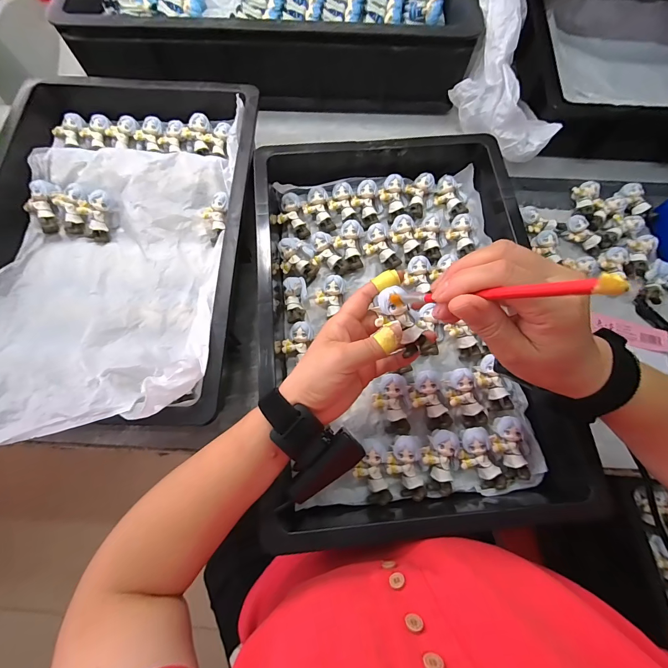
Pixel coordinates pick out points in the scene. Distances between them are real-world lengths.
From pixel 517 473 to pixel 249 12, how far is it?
2.375 ft

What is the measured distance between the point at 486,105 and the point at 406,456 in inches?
19.41

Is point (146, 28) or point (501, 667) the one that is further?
point (146, 28)

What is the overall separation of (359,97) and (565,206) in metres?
0.36

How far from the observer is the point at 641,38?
1.828ft

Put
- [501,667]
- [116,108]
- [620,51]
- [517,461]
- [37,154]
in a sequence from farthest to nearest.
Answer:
[620,51]
[116,108]
[37,154]
[517,461]
[501,667]

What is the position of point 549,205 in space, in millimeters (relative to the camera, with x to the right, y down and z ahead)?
(322, -192, 498)

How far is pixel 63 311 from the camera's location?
38.9cm

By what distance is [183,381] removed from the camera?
0.29 metres

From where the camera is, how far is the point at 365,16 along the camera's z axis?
20.08 inches

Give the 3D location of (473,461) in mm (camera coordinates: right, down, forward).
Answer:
(143, 131, 343)

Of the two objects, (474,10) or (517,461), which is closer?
(517,461)

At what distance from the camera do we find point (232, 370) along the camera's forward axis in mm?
419

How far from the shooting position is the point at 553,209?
500 millimetres

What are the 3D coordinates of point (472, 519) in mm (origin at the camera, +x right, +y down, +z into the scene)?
(129, 173, 311)

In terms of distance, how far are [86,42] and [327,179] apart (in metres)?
0.40

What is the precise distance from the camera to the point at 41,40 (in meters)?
0.56

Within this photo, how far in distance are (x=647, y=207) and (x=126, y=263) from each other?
2.296ft

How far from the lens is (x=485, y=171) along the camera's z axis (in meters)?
0.43

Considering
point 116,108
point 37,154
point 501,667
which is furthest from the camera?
point 116,108

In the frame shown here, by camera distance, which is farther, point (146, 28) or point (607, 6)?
point (607, 6)

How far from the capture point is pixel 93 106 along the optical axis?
46.5 cm

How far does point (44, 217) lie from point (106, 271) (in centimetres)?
11.2
